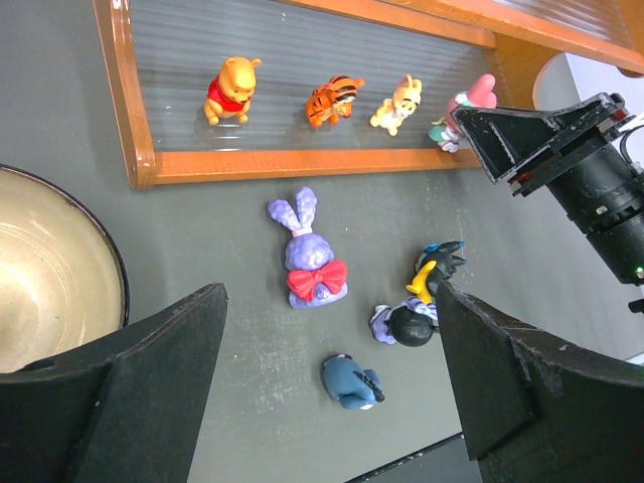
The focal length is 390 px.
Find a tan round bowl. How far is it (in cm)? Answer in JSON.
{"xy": [63, 282], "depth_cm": 20.3}
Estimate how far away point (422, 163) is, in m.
0.380
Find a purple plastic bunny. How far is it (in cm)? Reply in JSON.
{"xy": [316, 282], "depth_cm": 28.1}
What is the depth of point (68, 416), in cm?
6.2
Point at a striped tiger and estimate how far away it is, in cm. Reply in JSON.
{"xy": [329, 101], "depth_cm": 30.7}
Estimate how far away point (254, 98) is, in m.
0.325
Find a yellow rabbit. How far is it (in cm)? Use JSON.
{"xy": [394, 110], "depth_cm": 35.1}
